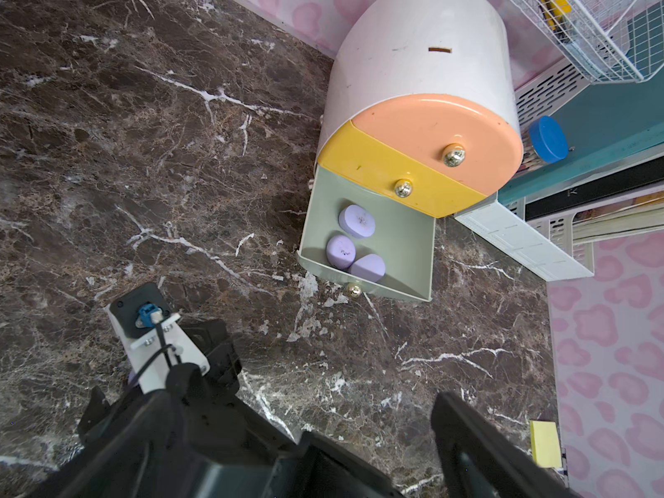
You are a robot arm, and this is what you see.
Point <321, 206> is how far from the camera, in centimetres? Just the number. 44.7
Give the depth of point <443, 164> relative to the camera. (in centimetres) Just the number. 34.0
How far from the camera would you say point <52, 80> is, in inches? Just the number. 12.3
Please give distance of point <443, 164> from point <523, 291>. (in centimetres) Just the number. 50.6
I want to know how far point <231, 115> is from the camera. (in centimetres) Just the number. 42.4
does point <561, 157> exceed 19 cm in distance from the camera yes
